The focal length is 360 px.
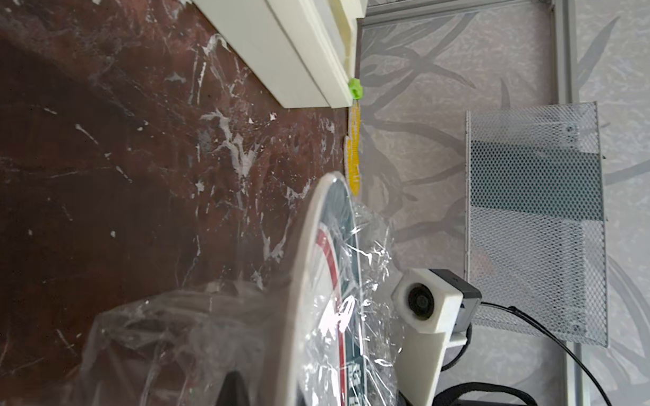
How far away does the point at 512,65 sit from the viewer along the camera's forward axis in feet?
2.57

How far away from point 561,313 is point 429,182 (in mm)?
294

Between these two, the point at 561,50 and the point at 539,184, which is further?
the point at 561,50

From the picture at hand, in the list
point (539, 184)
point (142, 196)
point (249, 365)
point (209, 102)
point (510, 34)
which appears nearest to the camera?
point (249, 365)

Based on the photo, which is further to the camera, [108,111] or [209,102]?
[209,102]

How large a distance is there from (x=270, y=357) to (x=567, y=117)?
72.8 cm

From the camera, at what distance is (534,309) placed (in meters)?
0.69

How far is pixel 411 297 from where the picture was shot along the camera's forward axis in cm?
24.9

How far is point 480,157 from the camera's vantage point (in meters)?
0.66

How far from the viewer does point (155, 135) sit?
0.670 ft

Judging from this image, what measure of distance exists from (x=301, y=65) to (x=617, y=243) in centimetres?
66.9

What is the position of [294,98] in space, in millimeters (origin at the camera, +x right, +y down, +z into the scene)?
(-33, -100, 363)

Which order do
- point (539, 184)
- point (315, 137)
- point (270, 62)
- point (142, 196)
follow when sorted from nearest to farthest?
point (142, 196)
point (270, 62)
point (315, 137)
point (539, 184)

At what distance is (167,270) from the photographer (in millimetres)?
220

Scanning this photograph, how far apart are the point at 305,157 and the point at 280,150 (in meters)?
0.08

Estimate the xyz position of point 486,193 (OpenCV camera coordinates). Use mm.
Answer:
(261, -16, 657)

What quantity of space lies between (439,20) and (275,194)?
653 mm

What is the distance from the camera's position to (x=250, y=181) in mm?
327

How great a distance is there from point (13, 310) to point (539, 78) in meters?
0.87

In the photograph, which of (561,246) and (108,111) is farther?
(561,246)

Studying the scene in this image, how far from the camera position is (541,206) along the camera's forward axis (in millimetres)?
653

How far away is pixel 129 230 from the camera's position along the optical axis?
187 millimetres

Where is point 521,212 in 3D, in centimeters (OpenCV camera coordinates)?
(31.5, 1.2, 66.1)
